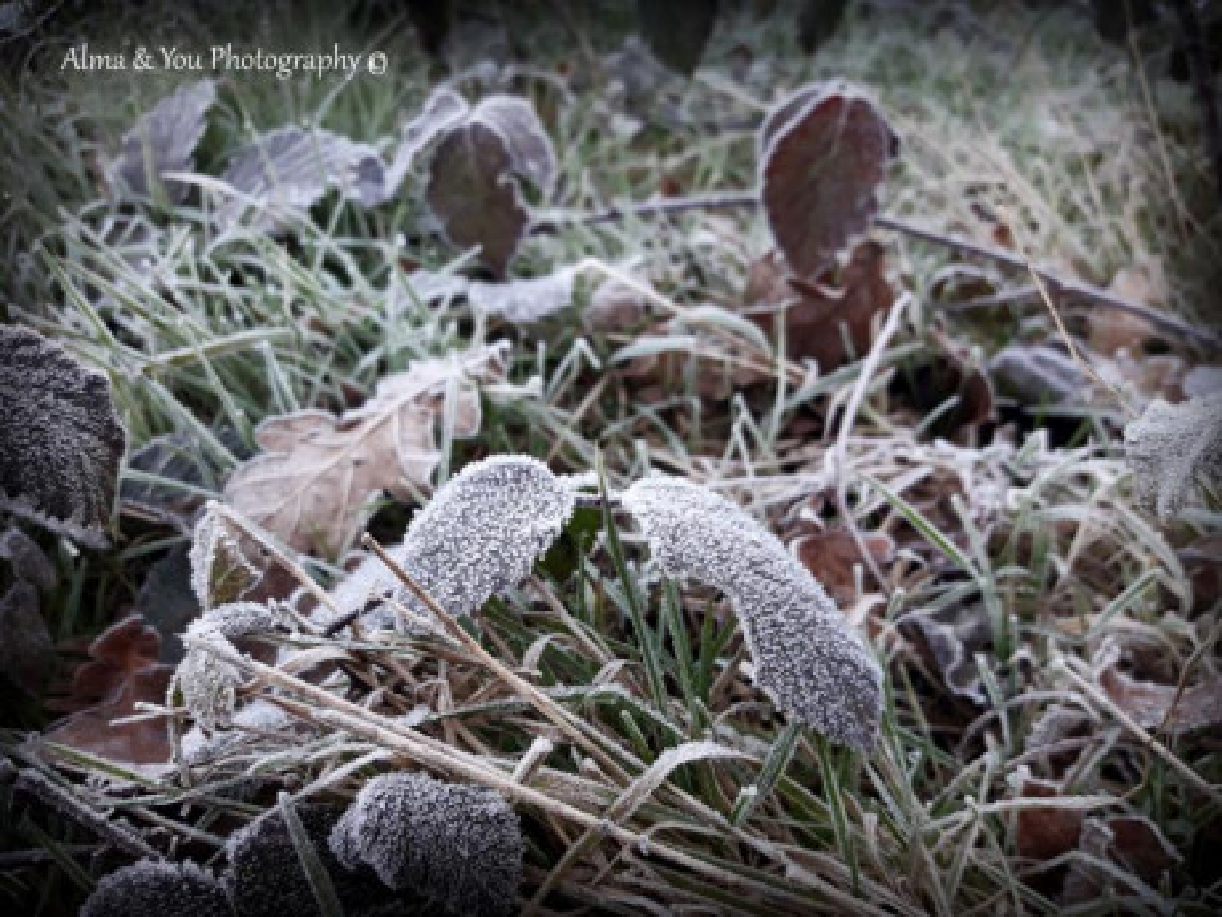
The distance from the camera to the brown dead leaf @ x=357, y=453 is 419mm.
